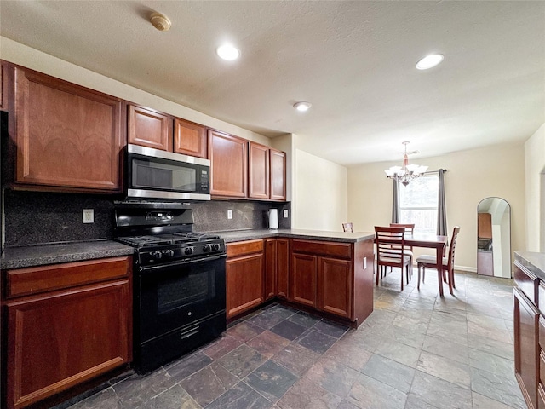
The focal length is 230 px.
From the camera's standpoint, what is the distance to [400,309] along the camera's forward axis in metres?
2.79

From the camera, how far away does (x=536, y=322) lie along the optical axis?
116cm

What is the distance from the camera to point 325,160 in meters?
5.45

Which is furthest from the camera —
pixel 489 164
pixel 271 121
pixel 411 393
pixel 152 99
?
pixel 489 164

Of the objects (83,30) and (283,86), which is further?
(283,86)

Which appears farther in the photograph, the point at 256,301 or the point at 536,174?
the point at 536,174

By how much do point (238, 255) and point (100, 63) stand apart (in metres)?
2.10

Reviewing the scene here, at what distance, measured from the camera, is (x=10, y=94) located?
4.87 ft

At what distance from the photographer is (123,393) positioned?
4.97 feet

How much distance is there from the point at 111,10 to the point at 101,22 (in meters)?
0.16

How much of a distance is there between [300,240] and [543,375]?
6.30 ft

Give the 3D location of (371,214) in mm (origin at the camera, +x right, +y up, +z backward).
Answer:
(2514, -248, -5820)

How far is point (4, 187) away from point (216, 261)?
1.55 m

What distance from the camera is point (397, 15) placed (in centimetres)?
141

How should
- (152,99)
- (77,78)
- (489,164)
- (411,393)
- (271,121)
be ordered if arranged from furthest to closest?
(489,164), (271,121), (152,99), (77,78), (411,393)

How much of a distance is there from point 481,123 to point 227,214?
3.65 metres

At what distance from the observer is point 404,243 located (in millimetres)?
3445

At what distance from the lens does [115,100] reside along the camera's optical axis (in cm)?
192

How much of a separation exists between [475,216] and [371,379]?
4451 millimetres

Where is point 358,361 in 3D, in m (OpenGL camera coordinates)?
(0.68, -1.25, -1.83)

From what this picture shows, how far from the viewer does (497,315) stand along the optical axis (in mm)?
2621

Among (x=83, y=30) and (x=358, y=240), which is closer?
(x=83, y=30)

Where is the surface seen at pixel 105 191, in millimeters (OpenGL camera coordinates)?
(-1382, 109, -1897)
